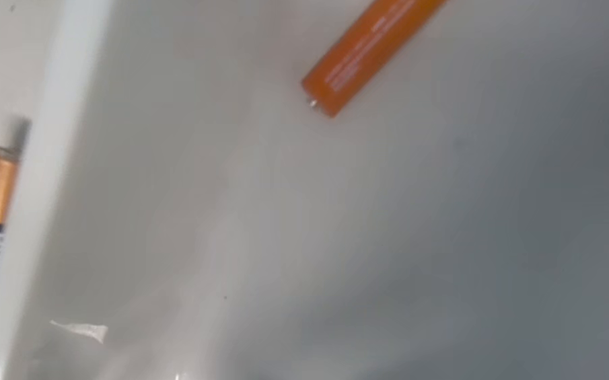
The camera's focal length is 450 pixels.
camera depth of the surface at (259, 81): 113 mm
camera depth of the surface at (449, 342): 110 mm
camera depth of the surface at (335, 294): 110 mm
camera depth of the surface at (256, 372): 112 mm
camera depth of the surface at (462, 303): 110 mm
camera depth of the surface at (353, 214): 109 mm
